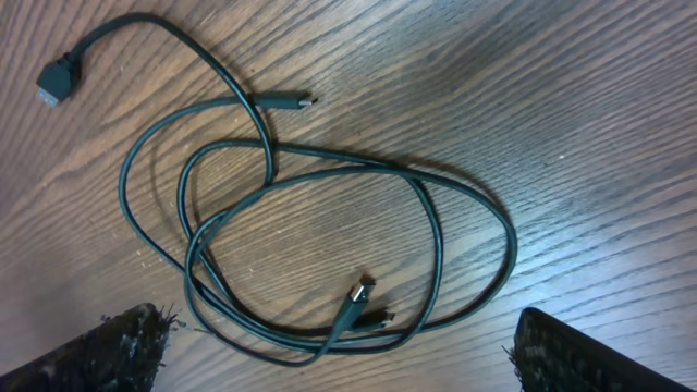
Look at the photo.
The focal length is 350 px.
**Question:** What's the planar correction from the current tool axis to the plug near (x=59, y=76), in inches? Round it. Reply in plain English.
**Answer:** Aiming the tool tip at the plug near (x=59, y=76) without moving forward requires 7 inches left and 2 inches up.

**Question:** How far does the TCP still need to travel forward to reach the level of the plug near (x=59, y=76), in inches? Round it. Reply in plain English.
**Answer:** The forward offset of the plug near (x=59, y=76) from the gripper's fingertips along the gripper's axis is 6 inches.

